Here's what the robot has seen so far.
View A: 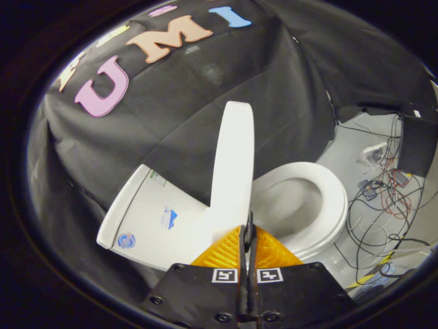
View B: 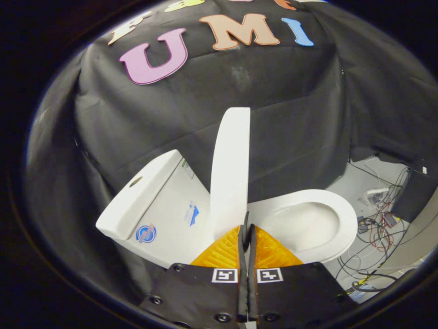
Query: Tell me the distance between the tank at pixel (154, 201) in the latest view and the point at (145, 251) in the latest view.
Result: 128 mm
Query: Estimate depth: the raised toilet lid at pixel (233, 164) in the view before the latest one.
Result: 133 mm
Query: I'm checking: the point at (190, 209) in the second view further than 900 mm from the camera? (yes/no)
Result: no
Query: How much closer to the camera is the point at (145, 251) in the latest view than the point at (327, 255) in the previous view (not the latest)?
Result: 160 mm
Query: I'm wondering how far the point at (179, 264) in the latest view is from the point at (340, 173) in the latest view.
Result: 1220 mm
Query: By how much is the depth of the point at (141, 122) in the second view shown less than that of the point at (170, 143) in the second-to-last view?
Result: 93 mm
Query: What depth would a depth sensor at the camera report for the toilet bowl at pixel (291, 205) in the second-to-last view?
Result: 412 mm
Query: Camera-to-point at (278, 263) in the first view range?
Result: 68 mm
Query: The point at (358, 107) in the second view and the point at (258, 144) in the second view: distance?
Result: 914 mm
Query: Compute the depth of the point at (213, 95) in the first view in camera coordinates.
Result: 624 mm
